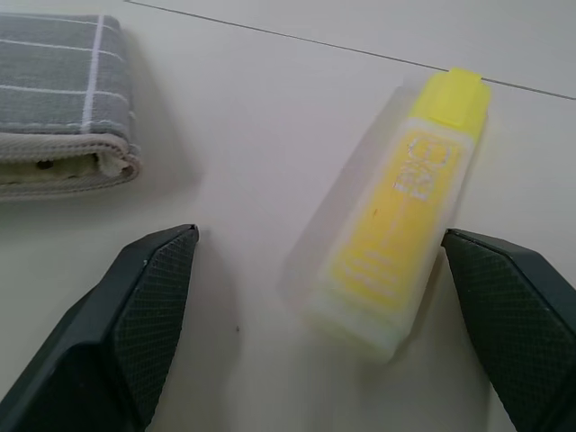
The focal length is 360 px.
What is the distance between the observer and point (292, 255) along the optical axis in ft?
0.34

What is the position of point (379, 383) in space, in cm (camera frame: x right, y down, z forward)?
(2.3, 4.0, 8.3)

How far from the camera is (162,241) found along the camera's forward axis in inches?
3.11

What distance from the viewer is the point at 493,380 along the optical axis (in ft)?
0.25

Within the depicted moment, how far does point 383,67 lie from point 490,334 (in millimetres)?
135

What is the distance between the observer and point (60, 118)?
10.1 cm

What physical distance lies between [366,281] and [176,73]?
0.13 m

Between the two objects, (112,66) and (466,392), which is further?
(112,66)

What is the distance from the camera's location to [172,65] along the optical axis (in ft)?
0.54

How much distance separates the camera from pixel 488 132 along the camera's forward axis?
0.450 feet

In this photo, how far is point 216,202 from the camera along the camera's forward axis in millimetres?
113

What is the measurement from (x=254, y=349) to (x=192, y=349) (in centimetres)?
1.5

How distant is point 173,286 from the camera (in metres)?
0.08

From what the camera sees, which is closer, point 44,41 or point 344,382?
point 344,382

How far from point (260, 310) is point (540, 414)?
0.06 meters

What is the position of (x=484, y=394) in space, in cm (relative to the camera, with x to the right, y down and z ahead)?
(4.7, 4.2, 8.3)
